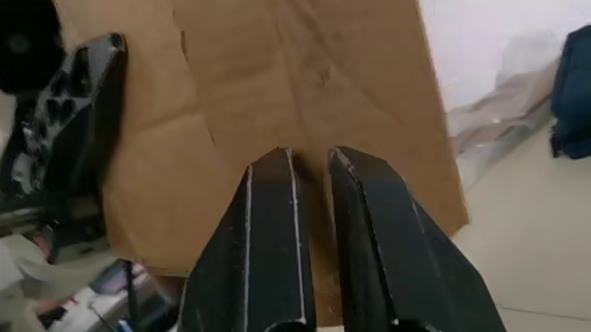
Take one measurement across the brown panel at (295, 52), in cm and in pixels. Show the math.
Physical size ≈ 7.9 cm
Endpoints: (127, 92), (423, 22)
Apparent size = √((423 − 127)² + (92 − 22)²) = 304 px
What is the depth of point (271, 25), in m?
0.100
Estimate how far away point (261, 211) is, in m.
0.072
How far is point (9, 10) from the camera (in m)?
0.208
